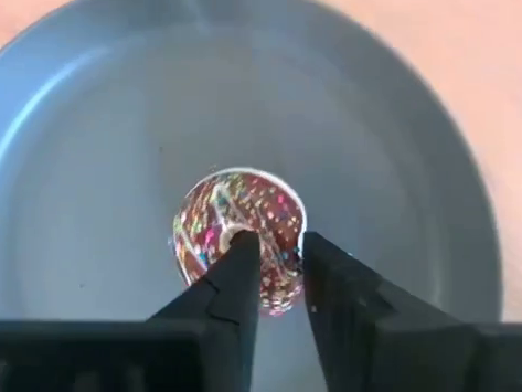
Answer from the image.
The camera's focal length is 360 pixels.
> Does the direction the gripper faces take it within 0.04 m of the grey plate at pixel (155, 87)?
no
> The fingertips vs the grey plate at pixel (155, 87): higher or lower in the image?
lower
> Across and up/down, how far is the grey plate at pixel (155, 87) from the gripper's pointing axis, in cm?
left by 4.6; up by 4.6
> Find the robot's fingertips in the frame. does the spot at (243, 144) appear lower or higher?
higher
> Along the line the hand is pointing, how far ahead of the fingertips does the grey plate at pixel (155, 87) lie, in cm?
4.0
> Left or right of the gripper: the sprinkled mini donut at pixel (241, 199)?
left
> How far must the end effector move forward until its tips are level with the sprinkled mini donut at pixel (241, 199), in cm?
0.6
